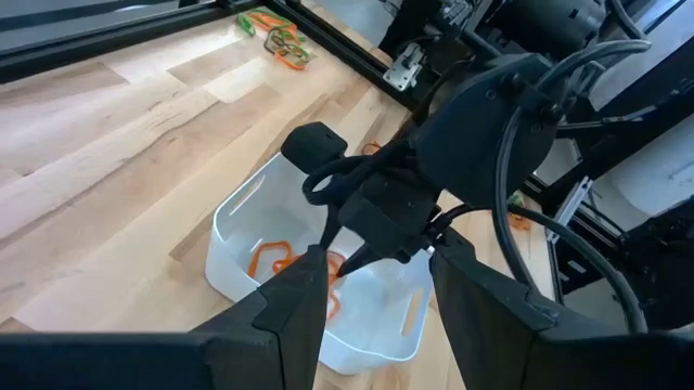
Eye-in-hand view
To grasp the basket at (244,244), the jaws have to slide left.
